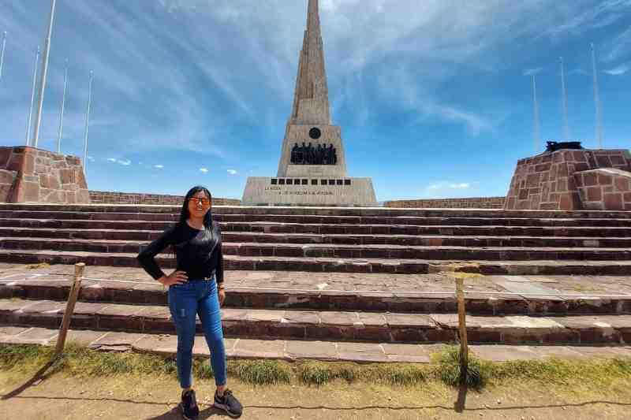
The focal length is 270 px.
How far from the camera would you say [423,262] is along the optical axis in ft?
16.9

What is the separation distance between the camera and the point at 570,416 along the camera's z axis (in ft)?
6.99

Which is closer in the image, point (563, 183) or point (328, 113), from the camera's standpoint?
point (563, 183)

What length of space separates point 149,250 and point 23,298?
145 inches

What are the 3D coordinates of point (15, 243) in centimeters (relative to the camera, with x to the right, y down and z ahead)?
(-642, 71, 588)

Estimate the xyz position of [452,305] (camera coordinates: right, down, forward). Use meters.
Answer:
(1.83, 1.27, 3.66)

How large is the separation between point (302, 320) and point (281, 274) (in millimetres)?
1611

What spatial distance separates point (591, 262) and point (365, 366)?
5695mm

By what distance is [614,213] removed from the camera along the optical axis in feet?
24.4

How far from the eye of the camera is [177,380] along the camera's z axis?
2523 millimetres

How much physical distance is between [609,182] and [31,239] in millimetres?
15400

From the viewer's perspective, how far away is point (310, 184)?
47.1 ft

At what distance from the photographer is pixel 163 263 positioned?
5.07 meters

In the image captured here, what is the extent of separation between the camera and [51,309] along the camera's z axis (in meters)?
3.56

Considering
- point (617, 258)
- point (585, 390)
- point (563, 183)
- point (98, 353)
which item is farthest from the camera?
point (563, 183)

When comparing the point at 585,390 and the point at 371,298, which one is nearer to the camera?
the point at 585,390

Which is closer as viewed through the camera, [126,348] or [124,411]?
[124,411]

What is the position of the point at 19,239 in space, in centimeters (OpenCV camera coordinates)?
(-643, 63, 596)

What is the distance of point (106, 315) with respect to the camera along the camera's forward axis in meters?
3.42

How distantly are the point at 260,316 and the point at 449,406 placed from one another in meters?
2.14

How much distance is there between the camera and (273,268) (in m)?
5.18

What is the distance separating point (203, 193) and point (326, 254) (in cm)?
387

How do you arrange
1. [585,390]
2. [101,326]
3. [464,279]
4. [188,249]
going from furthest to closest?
[464,279], [101,326], [585,390], [188,249]
